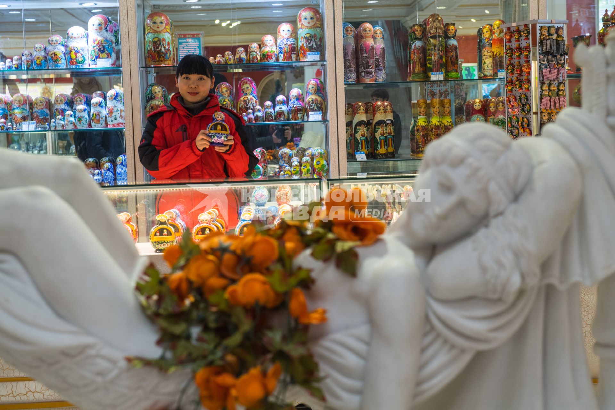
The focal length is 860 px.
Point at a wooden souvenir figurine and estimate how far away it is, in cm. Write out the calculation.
Position in the image: (366, 53)
Endpoints: (364, 22), (367, 82)
Size in the image = sqrt((367 - 364)**2 + (82 - 22)**2) = 60 px
Actual size ~ 28.5 cm
Depth = focal length * actual size / size in the image = 860 * 28.5 / 60 = 408.5 cm
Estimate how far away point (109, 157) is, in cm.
412.6
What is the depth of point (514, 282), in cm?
208.1
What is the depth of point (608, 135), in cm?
213.7
